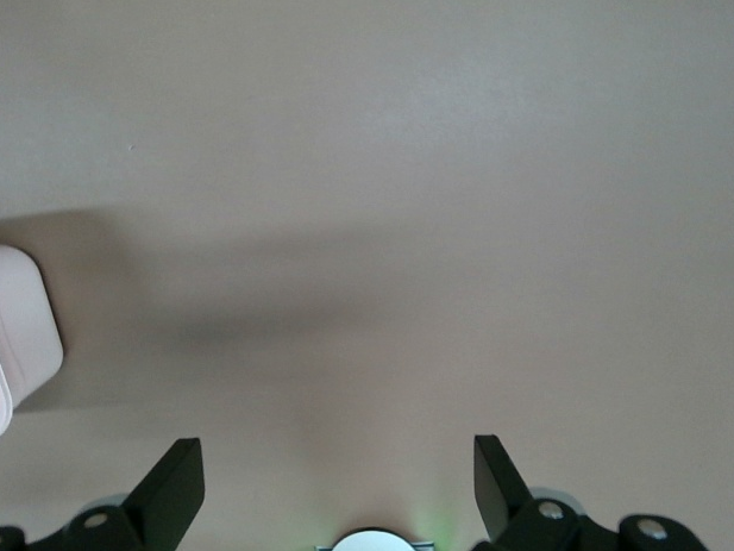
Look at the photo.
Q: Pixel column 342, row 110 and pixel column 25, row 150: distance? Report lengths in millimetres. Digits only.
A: 412
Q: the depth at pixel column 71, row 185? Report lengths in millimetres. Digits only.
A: 599
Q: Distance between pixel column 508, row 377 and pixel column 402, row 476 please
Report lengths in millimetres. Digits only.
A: 219
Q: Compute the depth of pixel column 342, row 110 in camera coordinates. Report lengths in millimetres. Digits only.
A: 561
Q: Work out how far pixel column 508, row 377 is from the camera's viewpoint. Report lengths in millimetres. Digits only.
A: 639
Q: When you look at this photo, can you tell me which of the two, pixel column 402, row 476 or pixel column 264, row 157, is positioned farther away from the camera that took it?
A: pixel column 402, row 476
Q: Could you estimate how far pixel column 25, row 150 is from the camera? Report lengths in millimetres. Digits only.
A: 589
